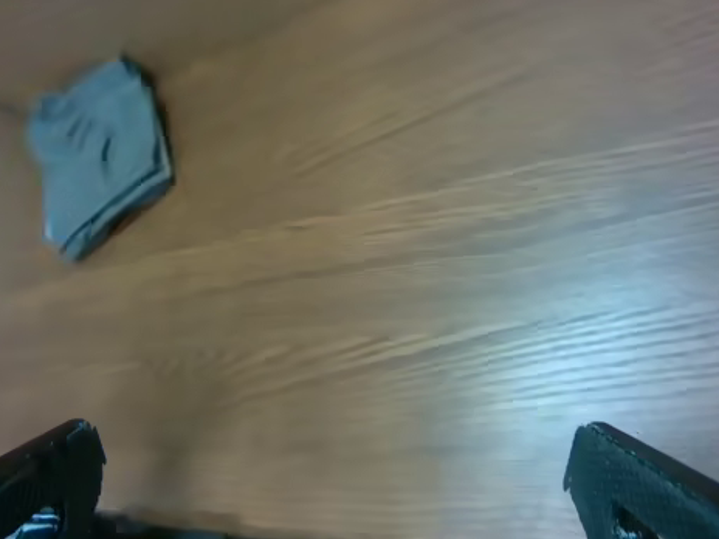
distance the spot at pixel (273,79) and the spot at pixel (143,200)
[A] 12.3 cm
[B] 28.3 cm
[C] 18.7 cm
B

Depth-wise, which is further back, the spot at pixel (412,448) or the spot at pixel (273,79)?
[A] the spot at pixel (273,79)
[B] the spot at pixel (412,448)
A

What's the distance to the spot at pixel (19,301) from the camera position?
[A] 153.0 cm
[B] 90.3 cm
B

Tell me how far into the scene the spot at pixel (357,305) sits, measured from the camera.
[A] 397.0 cm
[B] 107.9 cm
[C] 56.2 cm
[D] 207.0 cm
C

What's the distance from my viewpoint to the spot at pixel (143,200)?
[A] 218.5 cm
[B] 79.0 cm
[C] 47.5 cm
[D] 131.4 cm
B

distance from camera to the spot at pixel (0,76)?
[A] 90.4 cm
[B] 46.5 cm
[C] 12.3 cm
[D] 23.9 cm
A

